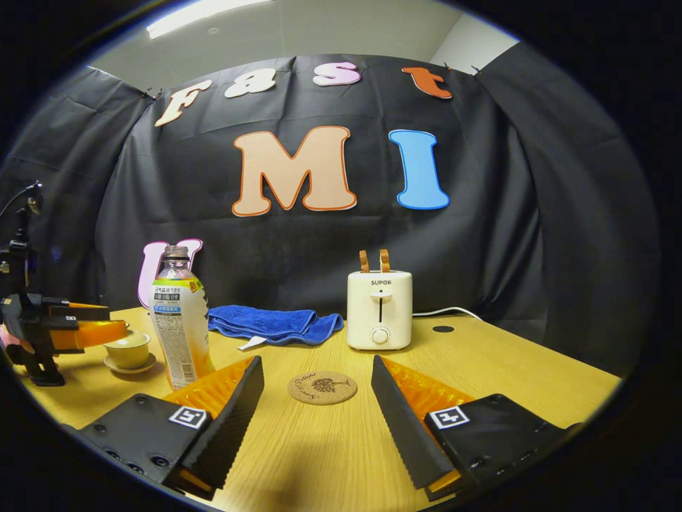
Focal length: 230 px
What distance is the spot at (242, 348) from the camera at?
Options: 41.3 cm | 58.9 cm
41.3 cm
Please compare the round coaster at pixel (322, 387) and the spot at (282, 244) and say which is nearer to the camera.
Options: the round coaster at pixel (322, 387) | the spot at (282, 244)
the round coaster at pixel (322, 387)
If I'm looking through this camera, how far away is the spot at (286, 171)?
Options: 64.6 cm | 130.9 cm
64.6 cm
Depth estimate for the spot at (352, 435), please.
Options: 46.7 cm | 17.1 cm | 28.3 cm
17.1 cm
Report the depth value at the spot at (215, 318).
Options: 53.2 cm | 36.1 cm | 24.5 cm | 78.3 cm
53.2 cm
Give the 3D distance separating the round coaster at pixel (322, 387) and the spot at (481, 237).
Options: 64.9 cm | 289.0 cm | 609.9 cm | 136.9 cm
64.9 cm
